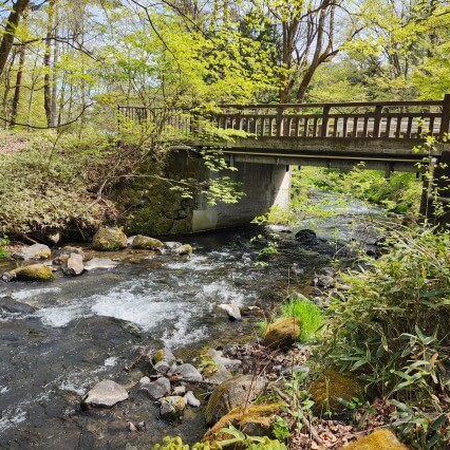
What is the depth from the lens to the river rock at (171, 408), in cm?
446.9
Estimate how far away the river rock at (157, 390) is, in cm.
484.0
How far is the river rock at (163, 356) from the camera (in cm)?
555.5
